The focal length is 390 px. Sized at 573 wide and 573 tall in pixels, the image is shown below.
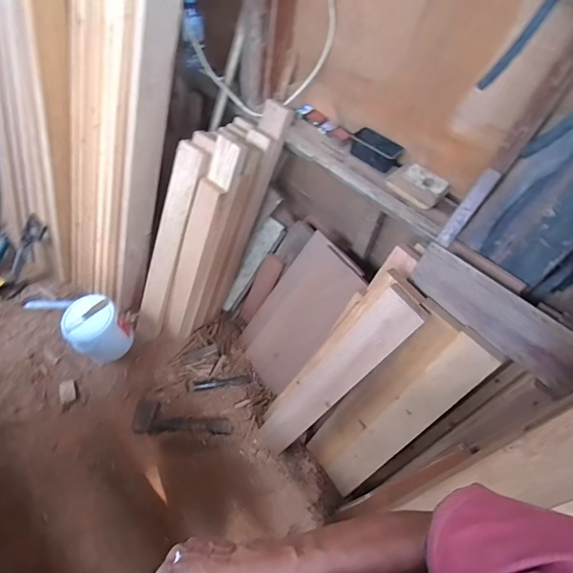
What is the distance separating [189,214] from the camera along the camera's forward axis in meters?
1.194

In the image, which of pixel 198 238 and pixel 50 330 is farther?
pixel 50 330

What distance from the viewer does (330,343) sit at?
1083 millimetres

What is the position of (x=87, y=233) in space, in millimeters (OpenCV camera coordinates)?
(-737, -197, 1421)

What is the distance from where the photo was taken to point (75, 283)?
61.97 inches

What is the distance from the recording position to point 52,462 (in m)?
1.217

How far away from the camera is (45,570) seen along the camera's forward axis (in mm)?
1068

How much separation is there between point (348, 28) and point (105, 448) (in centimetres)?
144.6

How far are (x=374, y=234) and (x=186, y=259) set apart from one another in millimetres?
621

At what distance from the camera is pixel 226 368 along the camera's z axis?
1486 mm

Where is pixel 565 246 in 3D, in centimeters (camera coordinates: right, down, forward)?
(57.9, -8.4, 80.1)

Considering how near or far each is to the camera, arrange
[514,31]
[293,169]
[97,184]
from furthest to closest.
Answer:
[293,169]
[97,184]
[514,31]

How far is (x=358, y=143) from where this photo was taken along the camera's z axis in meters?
1.085

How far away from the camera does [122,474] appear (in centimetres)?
124.5

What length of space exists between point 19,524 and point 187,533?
0.460 meters

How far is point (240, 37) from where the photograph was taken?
1119mm

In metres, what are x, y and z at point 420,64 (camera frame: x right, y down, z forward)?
(0.328, -0.546, 0.926)

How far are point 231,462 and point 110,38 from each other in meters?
1.290

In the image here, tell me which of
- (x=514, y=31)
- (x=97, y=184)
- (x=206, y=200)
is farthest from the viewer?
(x=97, y=184)

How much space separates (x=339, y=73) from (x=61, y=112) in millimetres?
853

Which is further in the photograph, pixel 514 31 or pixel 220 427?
pixel 220 427

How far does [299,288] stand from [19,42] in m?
1.123
